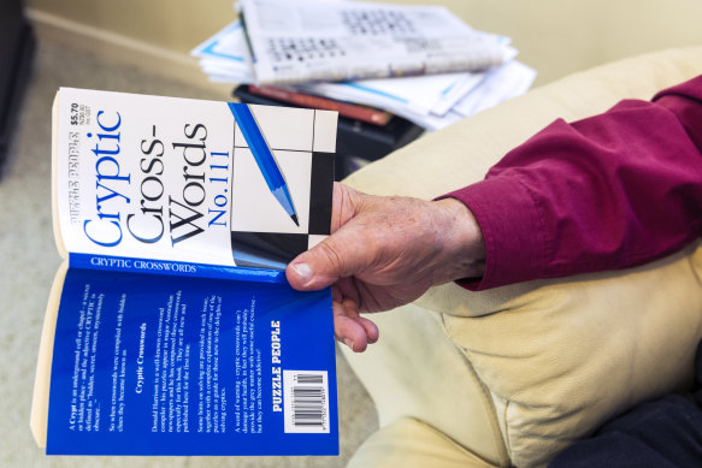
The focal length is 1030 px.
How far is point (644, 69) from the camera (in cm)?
89.5
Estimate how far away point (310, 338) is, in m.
0.639
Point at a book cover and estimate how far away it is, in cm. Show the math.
Position in the image: (187, 279)
Opposite edges: (187, 102), (187, 452)
Apparent size = 452 - 102 = 350 px
Actual size ≈ 21.5 cm
Depth = focal length · actual size / apparent size = 1030 · 21.5 / 350 = 63.3 cm
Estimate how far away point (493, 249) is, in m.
0.697
